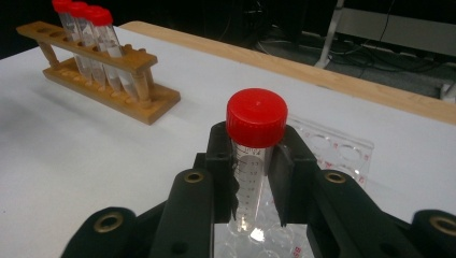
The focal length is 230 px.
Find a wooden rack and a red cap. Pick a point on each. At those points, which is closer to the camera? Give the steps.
Wooden rack: pixel (158, 98), depth ~ 33.2 cm
Red cap: pixel (257, 110), depth ~ 7.2 cm
Comparison: 7.2 < 33.2
Closer to the camera: red cap
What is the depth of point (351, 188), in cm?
6.4
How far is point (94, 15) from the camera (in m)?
0.244
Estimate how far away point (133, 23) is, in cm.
64.0
